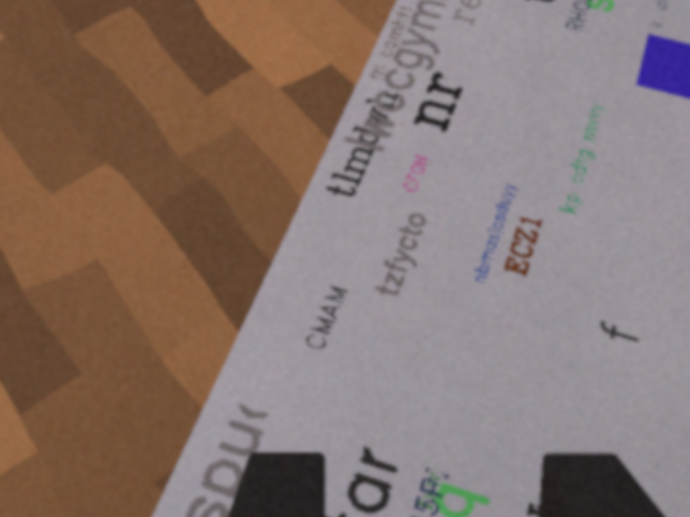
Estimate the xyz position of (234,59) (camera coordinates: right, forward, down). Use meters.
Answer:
(-0.027, 0.244, -0.049)

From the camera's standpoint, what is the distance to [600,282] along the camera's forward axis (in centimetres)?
21.0

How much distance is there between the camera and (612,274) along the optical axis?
0.211 m

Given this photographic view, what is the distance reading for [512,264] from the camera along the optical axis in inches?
8.35

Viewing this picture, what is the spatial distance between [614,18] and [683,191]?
0.188ft

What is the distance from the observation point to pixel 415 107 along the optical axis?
0.777 feet

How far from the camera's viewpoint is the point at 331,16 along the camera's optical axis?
0.254 m

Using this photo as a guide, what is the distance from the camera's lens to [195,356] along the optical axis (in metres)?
0.198

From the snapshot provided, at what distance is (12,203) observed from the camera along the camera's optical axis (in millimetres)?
218

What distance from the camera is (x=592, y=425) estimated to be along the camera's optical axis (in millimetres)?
192

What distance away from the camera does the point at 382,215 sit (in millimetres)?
219

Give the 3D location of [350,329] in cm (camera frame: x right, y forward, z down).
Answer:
(0.1, 20.2, 1.4)

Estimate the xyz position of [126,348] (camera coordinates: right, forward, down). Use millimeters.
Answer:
(-44, 199, 18)
